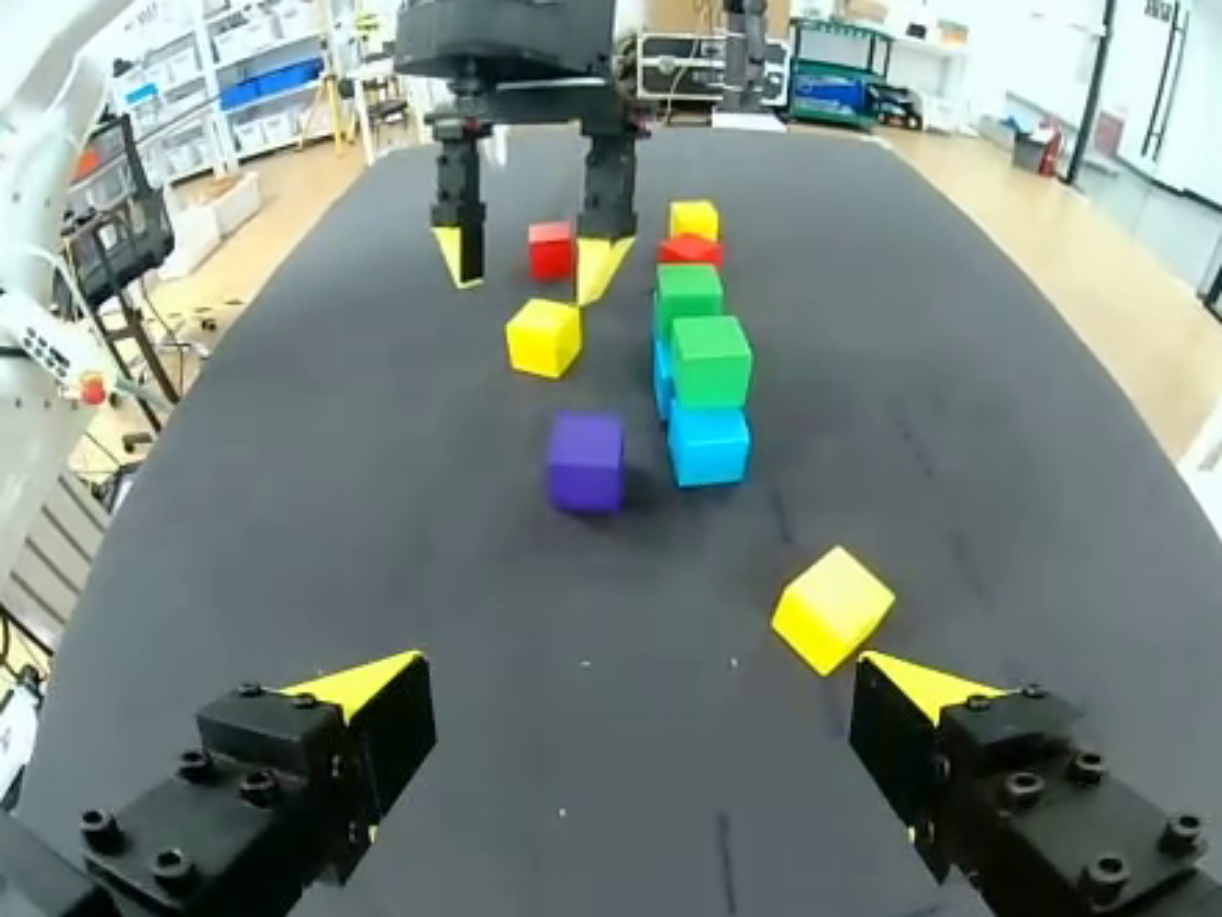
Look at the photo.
Suppose a person claims the red cube near (550, 239) is closer to the lens than the yellow cube near (827, 613). Is that person wrong or right? Format: JSON -> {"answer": "wrong"}
If the arm picks up the yellow cube near (827, 613) and sets it down on the red cube near (550, 239), is its sideways motion in the image rightward? Format: JSON -> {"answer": "no"}
A crop window is centered on the purple cube near (586, 450). To re-center it on the yellow cube near (827, 613), which way should it slide, left or right? Format: JSON -> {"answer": "right"}
Suppose the lens is sharp at the distance of the green cube near (710, 350). Is the red cube near (550, 239) blurry from being behind the focus or in front of the focus? Format: JSON -> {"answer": "behind the focus"}
If the image is covered over from the bottom upward, is the purple cube near (586, 450) hidden before the yellow cube near (827, 613)? Format: JSON -> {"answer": "no"}
